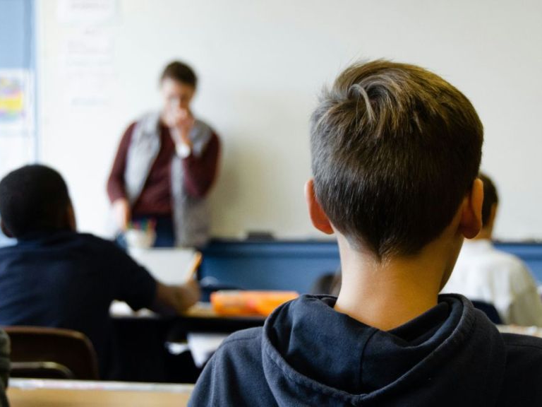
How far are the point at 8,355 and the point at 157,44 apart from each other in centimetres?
349

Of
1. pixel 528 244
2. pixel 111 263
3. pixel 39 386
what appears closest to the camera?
pixel 39 386

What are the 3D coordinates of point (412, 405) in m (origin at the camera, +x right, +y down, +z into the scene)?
(0.13, 0.19, 0.74)

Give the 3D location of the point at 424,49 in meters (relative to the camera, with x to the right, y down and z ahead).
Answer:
(0.85, -0.85, 4.43)

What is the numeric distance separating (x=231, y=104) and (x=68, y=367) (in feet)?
9.71

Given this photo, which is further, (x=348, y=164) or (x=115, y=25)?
(x=115, y=25)

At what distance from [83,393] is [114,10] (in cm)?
357

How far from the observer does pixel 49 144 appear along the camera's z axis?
4796 mm

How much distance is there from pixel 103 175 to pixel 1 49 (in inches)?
39.4

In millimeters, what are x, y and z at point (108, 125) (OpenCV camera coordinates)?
(-965, -463, 4750)

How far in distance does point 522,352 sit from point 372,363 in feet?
0.53

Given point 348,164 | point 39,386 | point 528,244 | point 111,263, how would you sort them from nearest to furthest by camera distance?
point 348,164
point 39,386
point 111,263
point 528,244

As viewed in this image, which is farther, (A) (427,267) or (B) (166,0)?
(B) (166,0)

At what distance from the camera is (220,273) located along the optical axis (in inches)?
185

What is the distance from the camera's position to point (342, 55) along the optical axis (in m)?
4.47

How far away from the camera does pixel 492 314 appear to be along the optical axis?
7.64 feet

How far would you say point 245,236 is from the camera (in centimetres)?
466

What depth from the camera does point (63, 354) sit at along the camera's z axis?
6.09 feet

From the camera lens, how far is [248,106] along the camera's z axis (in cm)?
464

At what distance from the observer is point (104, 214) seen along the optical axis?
188 inches

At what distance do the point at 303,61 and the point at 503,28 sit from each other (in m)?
1.10

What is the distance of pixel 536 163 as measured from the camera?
437cm

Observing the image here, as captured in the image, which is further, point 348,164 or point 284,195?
point 284,195
